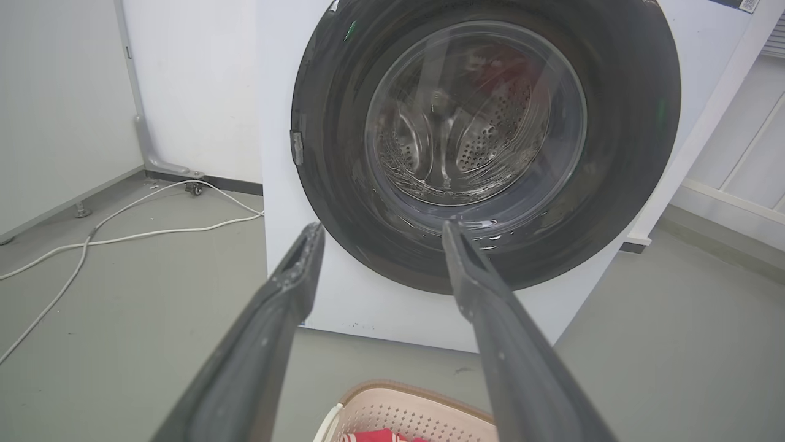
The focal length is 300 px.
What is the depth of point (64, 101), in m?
0.756
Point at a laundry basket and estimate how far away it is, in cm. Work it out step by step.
Position in the image: (405, 411)
Opposite edges: (330, 410), (482, 410)
Size in pixels = 482 - 330 = 152 px
Physical size ~ 21.9 cm
Distance = focal length * physical size / size in pixels = 300 * 21.9 / 152 = 43.2 cm
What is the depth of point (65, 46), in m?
0.716
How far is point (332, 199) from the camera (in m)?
0.453
